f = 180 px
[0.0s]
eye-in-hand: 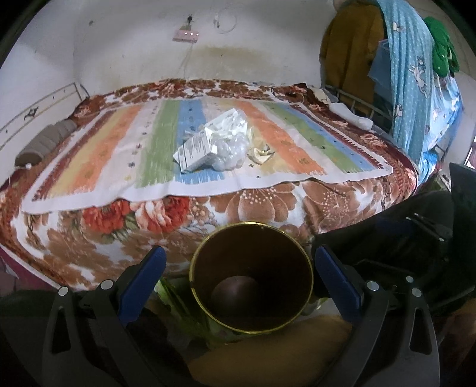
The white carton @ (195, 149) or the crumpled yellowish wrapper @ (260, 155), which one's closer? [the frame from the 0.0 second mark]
the white carton
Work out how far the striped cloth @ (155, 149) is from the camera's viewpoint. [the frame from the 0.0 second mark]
around 20.2 inches
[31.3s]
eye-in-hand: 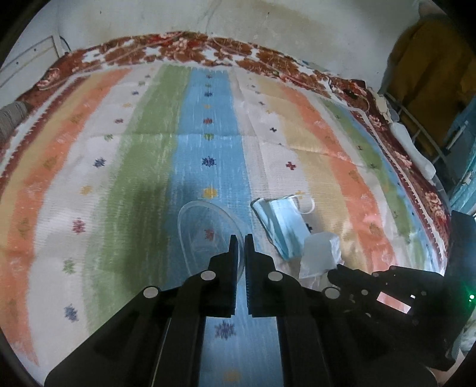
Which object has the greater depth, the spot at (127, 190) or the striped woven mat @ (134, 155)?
the striped woven mat @ (134, 155)
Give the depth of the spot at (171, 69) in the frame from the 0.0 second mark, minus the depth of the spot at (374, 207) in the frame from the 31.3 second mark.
28.2 inches
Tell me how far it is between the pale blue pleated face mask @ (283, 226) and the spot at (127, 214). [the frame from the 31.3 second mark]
around 7.8 inches
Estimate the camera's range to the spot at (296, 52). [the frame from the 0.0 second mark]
around 44.5 inches
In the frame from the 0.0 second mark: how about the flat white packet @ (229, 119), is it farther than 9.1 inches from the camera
yes
